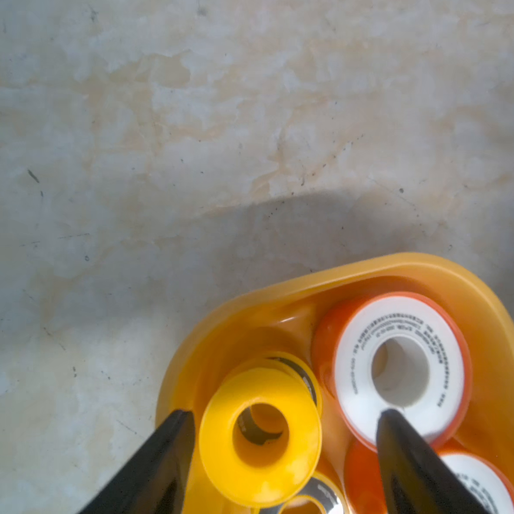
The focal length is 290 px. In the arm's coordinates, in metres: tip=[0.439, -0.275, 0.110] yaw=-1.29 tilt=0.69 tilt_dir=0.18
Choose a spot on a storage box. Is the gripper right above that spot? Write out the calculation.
Storage box: pixel (487, 313)
Where the gripper would land: (283, 392)
Offset right in the picture ≈ 0.095 m
Offset up in the picture ≈ 0.034 m
Picture right, in the arm's axes = (cos(yaw), sin(yaw)) = (cos(-1.29), sin(-1.29)) = (0.277, -0.961)
Picture up, in the arm's axes = (-sin(yaw), cos(yaw)) = (0.961, 0.277)
Move = offset right × picture right + offset up × picture up = 0.095 × (0.277, -0.961) + 0.034 × (0.961, 0.277) = (0.059, -0.082) m
New position = tip + move = (0.439, -0.275) + (0.059, -0.082) = (0.498, -0.357) m
Length of the move = √(0.059² + (-0.082)²) = 0.101 m
Lined up (within 0.02 m)? 0.101 ≥ 0.02, so no
